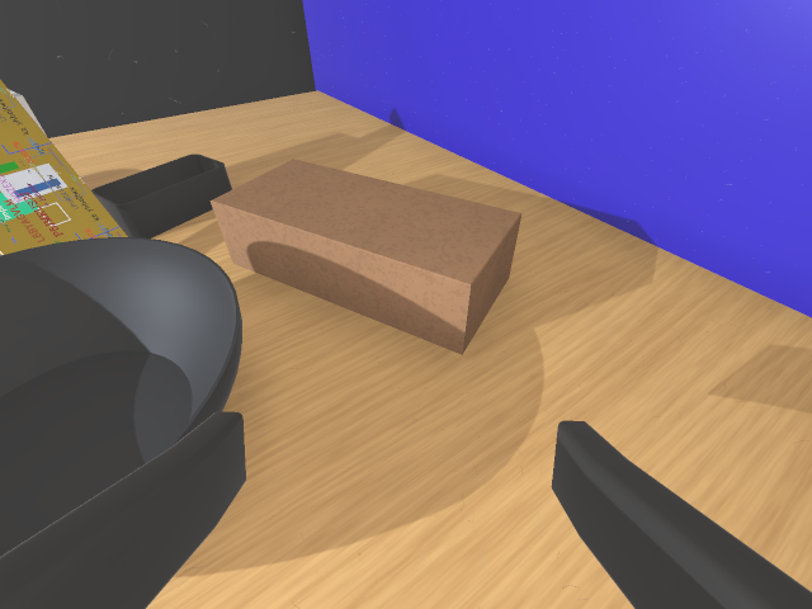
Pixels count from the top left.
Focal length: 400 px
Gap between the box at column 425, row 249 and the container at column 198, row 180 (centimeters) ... 10.1 cm
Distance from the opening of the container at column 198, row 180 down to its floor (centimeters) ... 3.8 cm
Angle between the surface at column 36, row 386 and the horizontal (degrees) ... 0 deg
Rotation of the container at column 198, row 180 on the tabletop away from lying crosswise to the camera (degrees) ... 55 deg
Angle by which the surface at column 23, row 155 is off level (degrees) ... 45 deg
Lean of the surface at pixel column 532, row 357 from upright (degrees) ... 90 deg
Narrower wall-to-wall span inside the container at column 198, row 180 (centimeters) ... 5.9 cm
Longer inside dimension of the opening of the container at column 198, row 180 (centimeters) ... 11.6 cm
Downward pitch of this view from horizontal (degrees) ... 42 deg
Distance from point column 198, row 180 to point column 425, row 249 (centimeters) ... 29.5 cm
